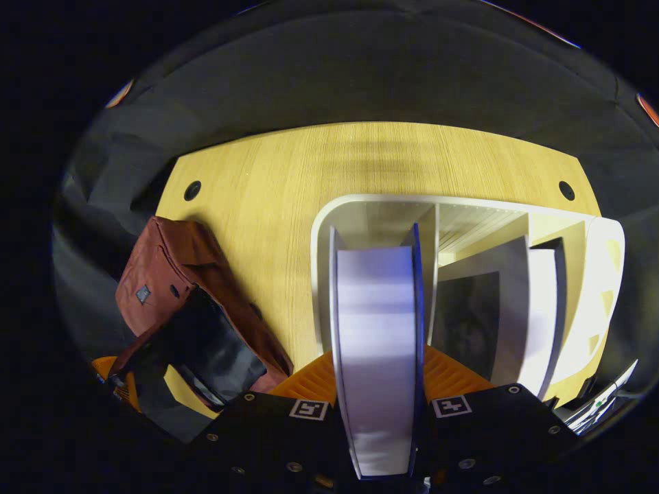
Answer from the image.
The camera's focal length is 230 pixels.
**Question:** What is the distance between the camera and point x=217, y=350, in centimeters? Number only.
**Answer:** 29.4

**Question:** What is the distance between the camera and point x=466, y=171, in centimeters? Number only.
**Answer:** 31.4

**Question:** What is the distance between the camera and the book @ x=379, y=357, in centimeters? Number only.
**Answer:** 8.1

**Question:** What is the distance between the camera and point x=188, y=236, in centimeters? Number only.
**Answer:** 30.5

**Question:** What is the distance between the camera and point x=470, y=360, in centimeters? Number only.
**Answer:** 11.4

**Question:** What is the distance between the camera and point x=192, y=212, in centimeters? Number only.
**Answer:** 41.3

